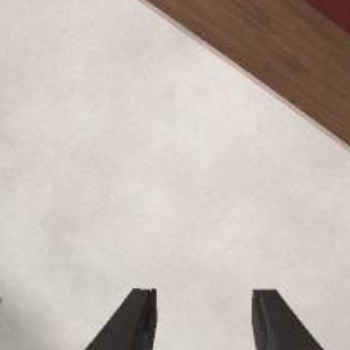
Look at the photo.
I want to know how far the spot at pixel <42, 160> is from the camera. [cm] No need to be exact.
It's roughly 22 centimeters from the lens.
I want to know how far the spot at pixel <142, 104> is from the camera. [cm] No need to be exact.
It's roughly 21 centimeters from the lens.
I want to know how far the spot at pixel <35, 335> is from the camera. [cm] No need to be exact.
It's roughly 24 centimeters from the lens.
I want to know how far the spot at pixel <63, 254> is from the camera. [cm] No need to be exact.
It's roughly 23 centimeters from the lens.
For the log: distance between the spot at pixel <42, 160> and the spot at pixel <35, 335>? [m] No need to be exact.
Best guess: 0.08 meters.
